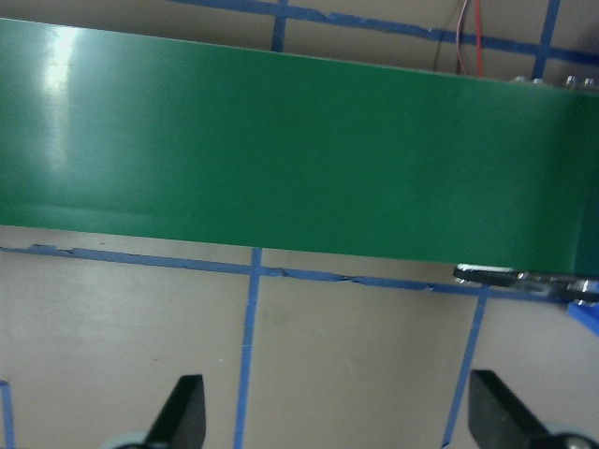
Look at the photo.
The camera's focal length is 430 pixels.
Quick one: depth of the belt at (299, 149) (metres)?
0.332

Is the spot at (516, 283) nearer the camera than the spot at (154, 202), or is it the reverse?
spot at (154, 202)

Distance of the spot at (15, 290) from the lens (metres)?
0.423

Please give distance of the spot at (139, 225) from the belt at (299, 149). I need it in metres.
0.139

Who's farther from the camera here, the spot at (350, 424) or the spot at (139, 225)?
spot at (350, 424)

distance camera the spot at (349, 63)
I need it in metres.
0.317

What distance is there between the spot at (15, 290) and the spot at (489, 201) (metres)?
0.448

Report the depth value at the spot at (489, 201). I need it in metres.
0.351

